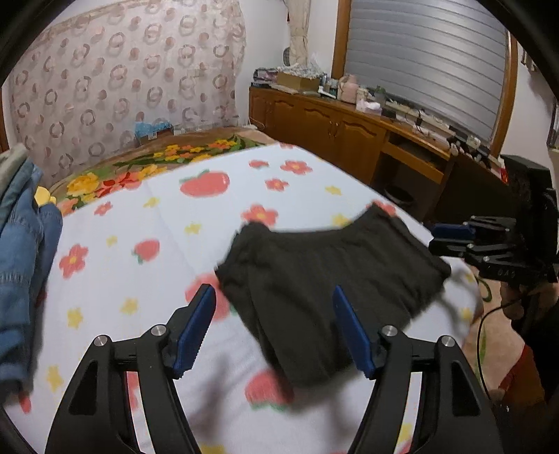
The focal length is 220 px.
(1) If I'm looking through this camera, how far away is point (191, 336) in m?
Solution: ~0.08 meters
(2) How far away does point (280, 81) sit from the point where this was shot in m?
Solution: ~1.49 meters
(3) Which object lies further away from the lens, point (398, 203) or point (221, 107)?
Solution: Point (221, 107)
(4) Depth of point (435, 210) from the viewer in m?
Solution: ~0.73 meters
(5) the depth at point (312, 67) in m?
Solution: ~1.45 meters
